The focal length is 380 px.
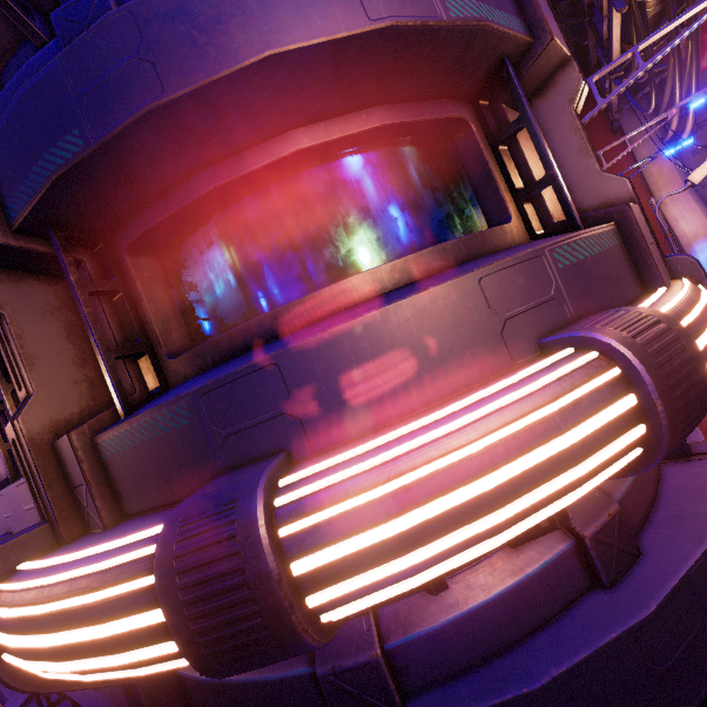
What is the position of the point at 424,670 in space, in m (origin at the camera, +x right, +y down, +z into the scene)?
(0.46, 2.04, 2.45)

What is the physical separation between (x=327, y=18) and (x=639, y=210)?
300cm

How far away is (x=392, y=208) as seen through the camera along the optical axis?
3.06 m

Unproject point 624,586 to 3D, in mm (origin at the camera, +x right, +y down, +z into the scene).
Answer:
(1846, 1588, 2560)

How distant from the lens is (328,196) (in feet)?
9.80

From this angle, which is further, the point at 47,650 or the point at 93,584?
the point at 47,650

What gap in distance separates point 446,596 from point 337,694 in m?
0.91

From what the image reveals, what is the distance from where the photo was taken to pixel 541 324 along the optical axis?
2398 millimetres

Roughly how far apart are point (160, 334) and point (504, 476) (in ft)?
9.27

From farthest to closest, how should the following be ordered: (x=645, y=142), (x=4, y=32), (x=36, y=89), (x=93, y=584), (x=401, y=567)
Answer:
(x=645, y=142), (x=4, y=32), (x=36, y=89), (x=93, y=584), (x=401, y=567)

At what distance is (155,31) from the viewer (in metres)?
2.30

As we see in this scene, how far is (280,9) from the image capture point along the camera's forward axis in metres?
2.29

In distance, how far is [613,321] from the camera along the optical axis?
6.92ft

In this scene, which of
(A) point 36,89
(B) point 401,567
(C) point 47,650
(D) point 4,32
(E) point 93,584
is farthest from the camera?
(D) point 4,32

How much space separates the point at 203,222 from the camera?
311 cm

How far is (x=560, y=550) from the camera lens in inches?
104

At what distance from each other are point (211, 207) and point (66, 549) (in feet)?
8.87

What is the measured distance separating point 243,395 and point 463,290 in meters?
1.49

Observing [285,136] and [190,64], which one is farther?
[285,136]

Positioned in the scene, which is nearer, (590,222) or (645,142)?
(590,222)

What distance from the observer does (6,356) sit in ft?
10.2

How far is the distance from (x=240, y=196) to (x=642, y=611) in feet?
13.1

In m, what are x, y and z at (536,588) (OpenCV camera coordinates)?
(1.23, 1.59, 2.54)
